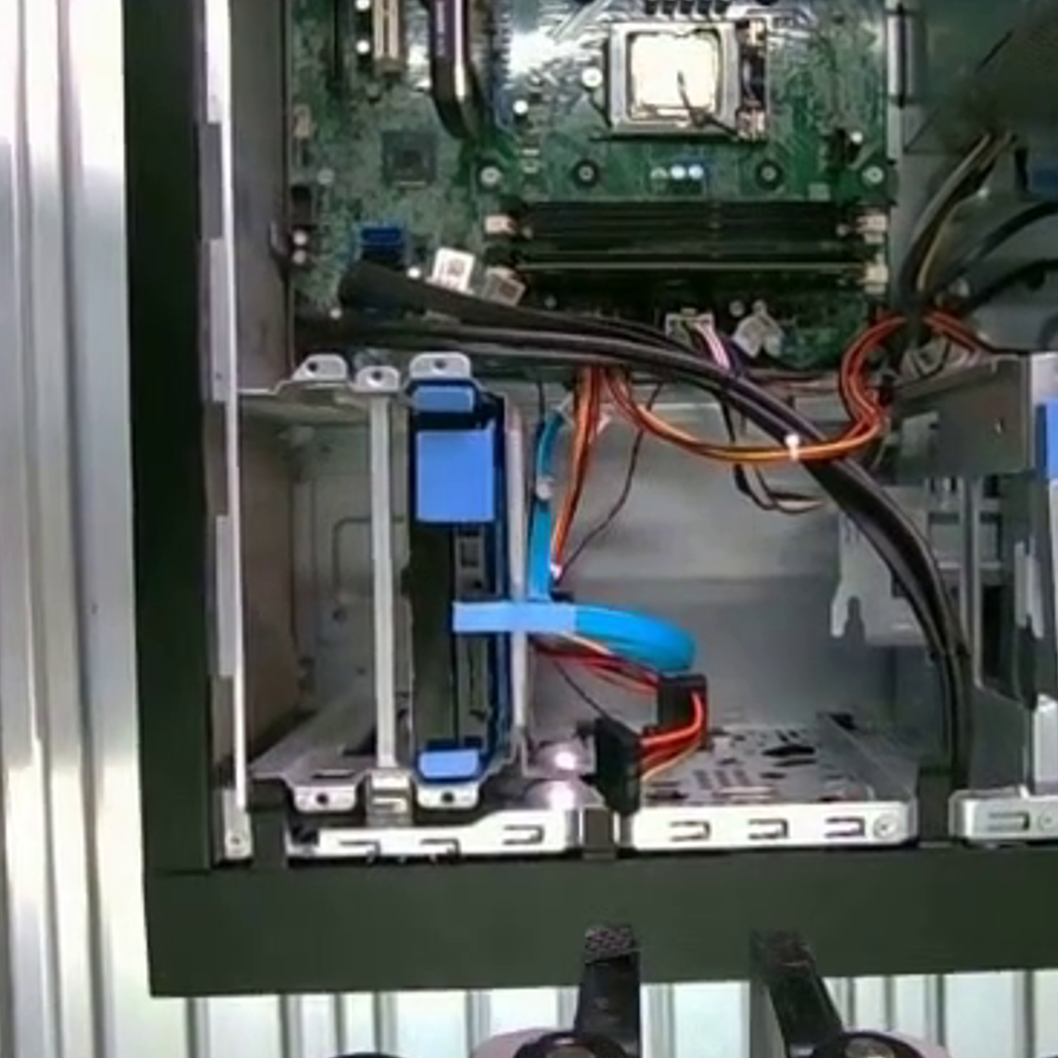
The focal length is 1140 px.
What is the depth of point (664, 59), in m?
0.46
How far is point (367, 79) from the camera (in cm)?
45.8
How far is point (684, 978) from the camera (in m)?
0.32
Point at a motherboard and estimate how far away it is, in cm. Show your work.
Position in the image: (589, 50)
Endpoints: (289, 76), (889, 76)
Size in the image = 889 - 289 = 600 px
Actual size ≈ 24.4 cm
Depth = focal length × actual size / size in the image = 1140 × 24.4 / 600 = 46.4 cm
